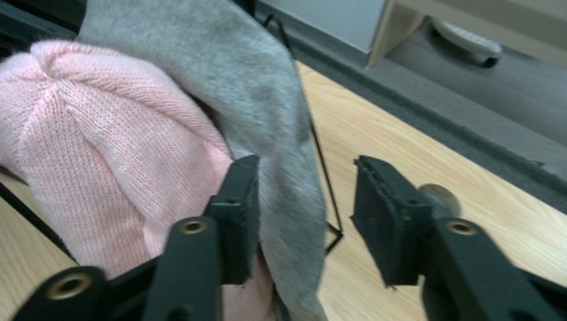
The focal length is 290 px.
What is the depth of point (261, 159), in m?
0.134
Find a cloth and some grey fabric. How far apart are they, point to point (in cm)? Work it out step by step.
Cloth: pixel (112, 145), depth ≈ 10.3 cm
Grey fabric: pixel (195, 36), depth ≈ 13.2 cm
Offset in the image plane ≈ 5.5 cm
Depth offset = 13.2 − 10.3 = 2.9 cm
Total distance = √(offset in the image plane² + depth offset²) = √(5.5² + 2.9²) = 6.2 cm
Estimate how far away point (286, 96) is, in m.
0.134
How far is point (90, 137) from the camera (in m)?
0.102
